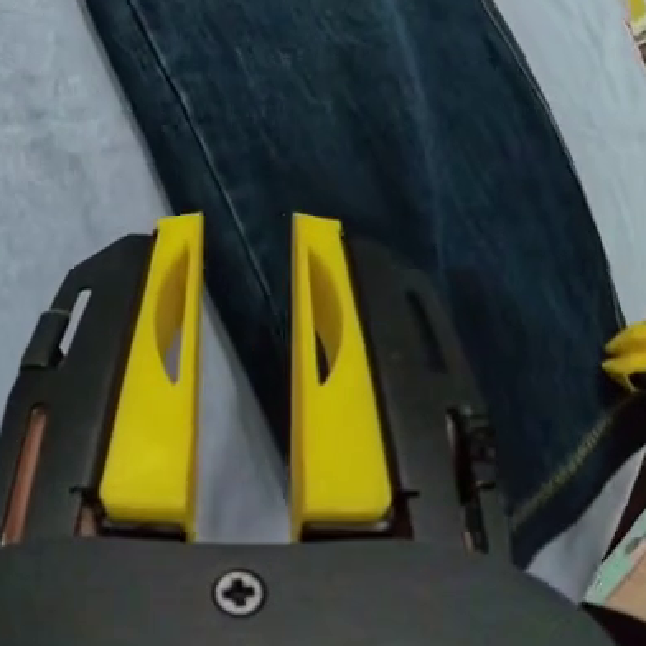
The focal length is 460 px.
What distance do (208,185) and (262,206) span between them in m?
0.034

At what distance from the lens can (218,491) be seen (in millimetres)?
250

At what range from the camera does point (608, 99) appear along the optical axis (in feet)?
1.486

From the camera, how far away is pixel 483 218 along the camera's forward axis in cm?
33.5

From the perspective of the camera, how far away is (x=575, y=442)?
0.372 meters

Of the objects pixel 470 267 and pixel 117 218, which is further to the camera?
pixel 470 267

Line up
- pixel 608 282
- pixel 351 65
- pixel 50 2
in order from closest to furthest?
1. pixel 50 2
2. pixel 351 65
3. pixel 608 282

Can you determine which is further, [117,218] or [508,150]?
[508,150]

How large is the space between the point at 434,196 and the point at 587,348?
20.4cm

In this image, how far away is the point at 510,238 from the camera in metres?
0.346

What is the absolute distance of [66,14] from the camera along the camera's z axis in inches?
8.21

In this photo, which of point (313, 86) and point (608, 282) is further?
point (608, 282)

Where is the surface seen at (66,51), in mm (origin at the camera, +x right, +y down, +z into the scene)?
(-148, -156, 210)

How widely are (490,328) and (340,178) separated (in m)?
0.154

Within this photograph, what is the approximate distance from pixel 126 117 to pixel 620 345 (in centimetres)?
44.5

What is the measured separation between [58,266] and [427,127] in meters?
0.265

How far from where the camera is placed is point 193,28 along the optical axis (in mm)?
239

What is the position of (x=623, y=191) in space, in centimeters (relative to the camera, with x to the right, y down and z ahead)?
(33.6, -12.5, 44.5)

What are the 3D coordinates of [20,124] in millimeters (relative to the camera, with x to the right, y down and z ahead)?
(-165, -105, 201)

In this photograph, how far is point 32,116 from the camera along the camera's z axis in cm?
20.4

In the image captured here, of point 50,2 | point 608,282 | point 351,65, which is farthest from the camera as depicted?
point 608,282

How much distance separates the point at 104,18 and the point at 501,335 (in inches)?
13.64

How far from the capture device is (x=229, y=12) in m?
0.250
